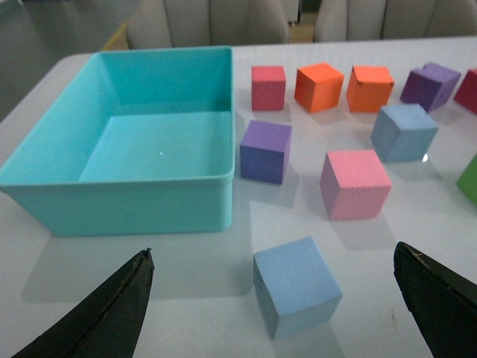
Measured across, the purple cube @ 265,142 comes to 6.1 centimetres.
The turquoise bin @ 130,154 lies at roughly 46.4 centimetres from the camera.
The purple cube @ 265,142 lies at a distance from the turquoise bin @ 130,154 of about 22.2 centimetres.
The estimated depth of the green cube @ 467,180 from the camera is 38.4 centimetres.
